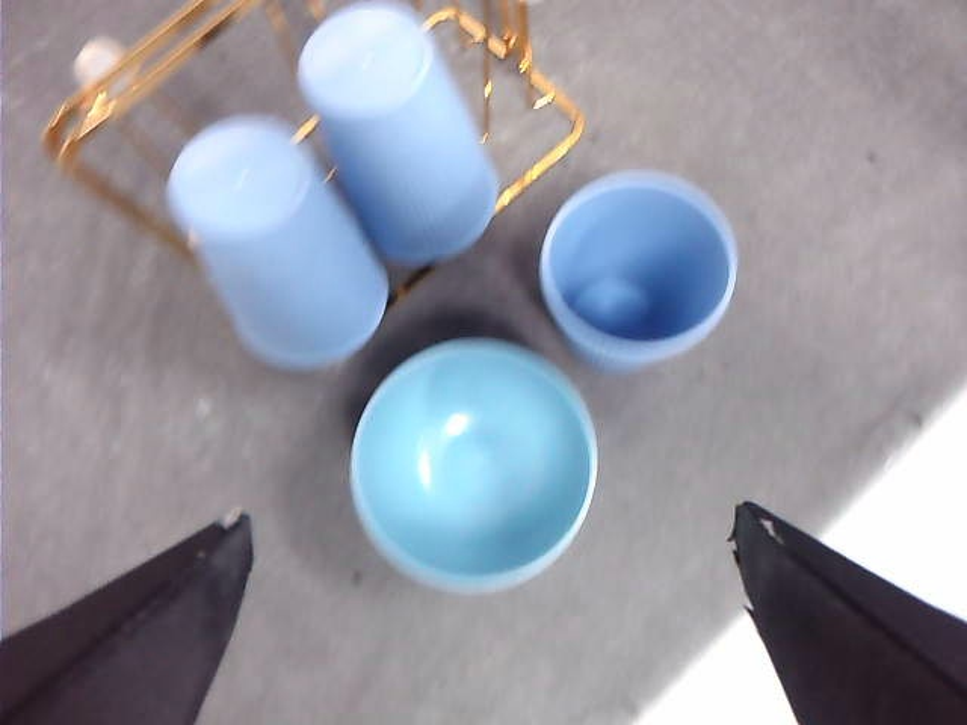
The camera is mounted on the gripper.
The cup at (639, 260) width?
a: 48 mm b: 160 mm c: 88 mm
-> c
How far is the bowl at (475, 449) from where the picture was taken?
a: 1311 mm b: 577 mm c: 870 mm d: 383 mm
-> d
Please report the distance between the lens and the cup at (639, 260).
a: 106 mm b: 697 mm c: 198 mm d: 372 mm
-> d
